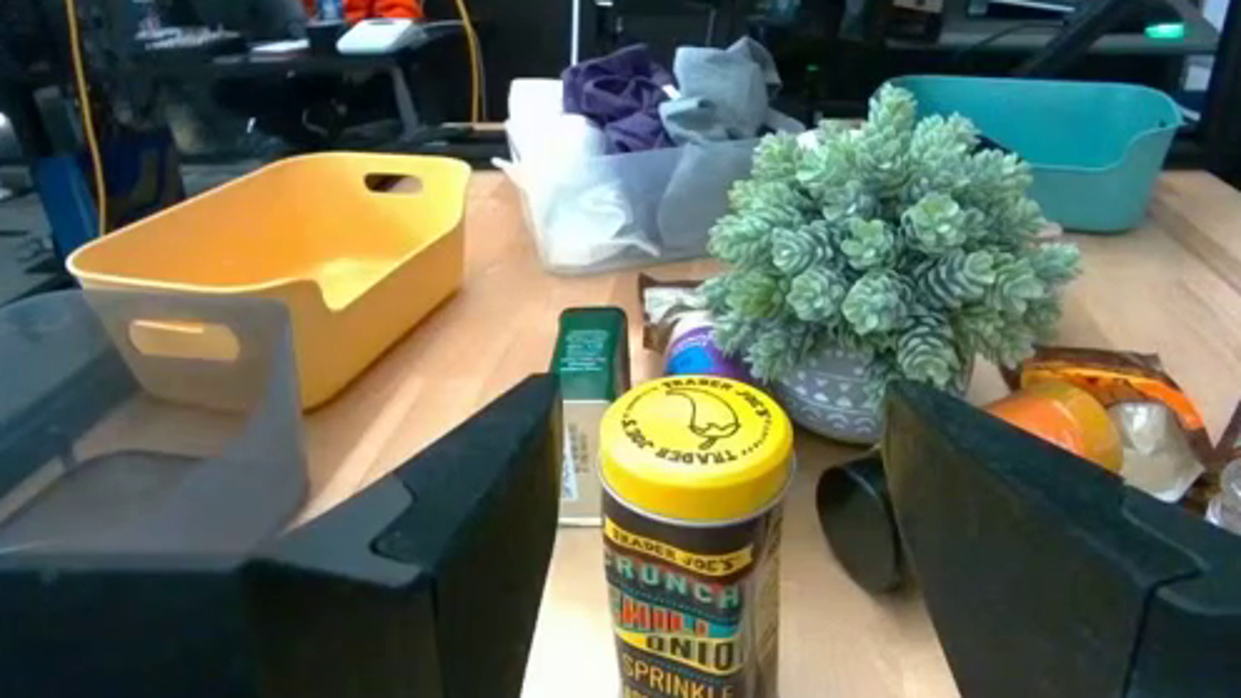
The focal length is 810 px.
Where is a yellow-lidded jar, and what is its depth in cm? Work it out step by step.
Pixel: (694, 544)
Edges: (604, 546), (779, 546)
Span in the image = 779 - 604 = 175 px
True span: about 4.4 cm
Depth = focal length * true span / span in the image = 810 * 4.4 / 175 = 20.4 cm
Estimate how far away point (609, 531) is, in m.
0.208
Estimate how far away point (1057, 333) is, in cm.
44.8
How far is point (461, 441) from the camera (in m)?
0.084
